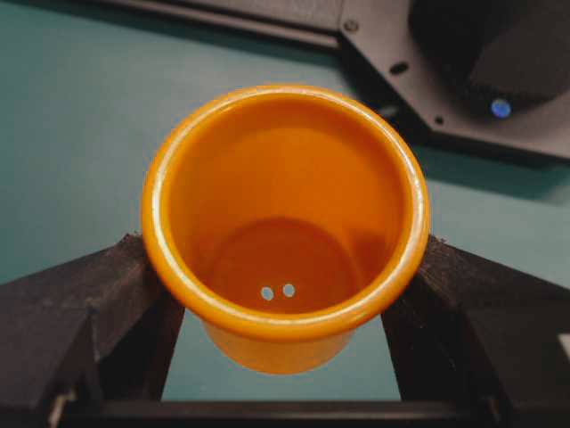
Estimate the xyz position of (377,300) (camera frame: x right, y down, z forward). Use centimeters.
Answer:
(1.8, 1.6, 10.1)

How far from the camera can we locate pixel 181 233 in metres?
0.125

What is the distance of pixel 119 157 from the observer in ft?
0.980

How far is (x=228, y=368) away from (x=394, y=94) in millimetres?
166

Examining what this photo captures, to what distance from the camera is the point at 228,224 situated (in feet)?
0.513

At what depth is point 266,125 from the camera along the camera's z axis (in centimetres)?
13.5

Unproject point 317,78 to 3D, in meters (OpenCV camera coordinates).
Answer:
(0.025, -0.076, 0.328)

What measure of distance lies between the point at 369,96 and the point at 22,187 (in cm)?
19.3

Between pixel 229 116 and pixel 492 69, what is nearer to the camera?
pixel 229 116

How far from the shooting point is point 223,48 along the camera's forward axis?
330mm

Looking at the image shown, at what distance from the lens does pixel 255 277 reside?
166 millimetres

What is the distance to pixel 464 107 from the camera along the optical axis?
29.7cm

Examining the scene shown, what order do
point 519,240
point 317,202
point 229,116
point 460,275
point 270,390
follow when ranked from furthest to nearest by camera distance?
point 519,240, point 270,390, point 317,202, point 229,116, point 460,275

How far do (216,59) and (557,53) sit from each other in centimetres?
18.0

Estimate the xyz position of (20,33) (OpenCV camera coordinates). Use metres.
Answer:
(-0.147, -0.103, 0.327)

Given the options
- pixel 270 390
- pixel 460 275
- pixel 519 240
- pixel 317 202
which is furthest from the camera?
pixel 519 240

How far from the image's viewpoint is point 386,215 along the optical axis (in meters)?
0.128

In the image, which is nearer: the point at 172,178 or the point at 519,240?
the point at 172,178

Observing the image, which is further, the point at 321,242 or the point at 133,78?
the point at 133,78

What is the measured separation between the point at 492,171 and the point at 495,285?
232 mm

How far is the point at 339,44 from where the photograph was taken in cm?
32.3

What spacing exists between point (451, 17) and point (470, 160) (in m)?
0.077

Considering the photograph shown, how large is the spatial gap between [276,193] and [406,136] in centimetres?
17.9
